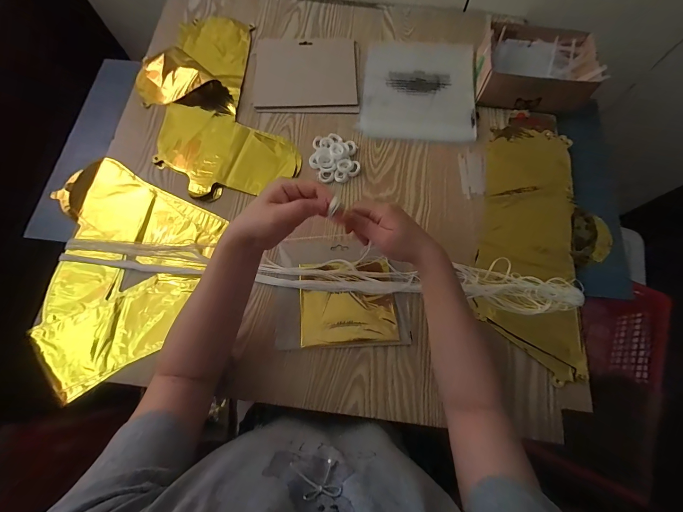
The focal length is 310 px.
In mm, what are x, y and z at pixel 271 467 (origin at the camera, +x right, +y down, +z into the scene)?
(-61, 186, 269)

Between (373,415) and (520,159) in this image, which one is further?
(520,159)

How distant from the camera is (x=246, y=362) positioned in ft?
1.43

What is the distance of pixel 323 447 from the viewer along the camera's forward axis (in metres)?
0.31

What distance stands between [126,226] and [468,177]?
0.58 metres

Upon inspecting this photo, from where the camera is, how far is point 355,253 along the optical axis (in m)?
0.48

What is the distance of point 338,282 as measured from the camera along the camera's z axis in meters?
0.46

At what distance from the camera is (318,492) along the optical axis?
256 mm

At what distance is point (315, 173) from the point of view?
527mm

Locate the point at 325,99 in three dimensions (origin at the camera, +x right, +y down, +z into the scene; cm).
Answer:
(-3.0, -30.1, 59.0)

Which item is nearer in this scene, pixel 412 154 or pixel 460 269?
pixel 460 269

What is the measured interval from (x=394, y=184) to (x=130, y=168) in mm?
463

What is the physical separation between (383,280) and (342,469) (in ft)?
0.83

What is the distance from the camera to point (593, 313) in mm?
891

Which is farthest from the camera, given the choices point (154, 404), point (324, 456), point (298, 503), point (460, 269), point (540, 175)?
point (540, 175)

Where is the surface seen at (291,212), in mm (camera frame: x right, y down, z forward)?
(-50, -43, 307)

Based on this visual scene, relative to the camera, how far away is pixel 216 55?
2.044 feet

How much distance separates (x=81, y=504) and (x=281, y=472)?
0.14 metres

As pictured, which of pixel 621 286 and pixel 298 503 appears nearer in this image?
pixel 298 503

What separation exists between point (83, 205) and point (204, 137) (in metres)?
0.23

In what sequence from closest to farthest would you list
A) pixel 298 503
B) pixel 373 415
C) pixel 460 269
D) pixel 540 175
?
1. pixel 298 503
2. pixel 373 415
3. pixel 460 269
4. pixel 540 175

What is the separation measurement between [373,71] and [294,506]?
66.9 centimetres

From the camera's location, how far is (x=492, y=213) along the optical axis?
1.690ft
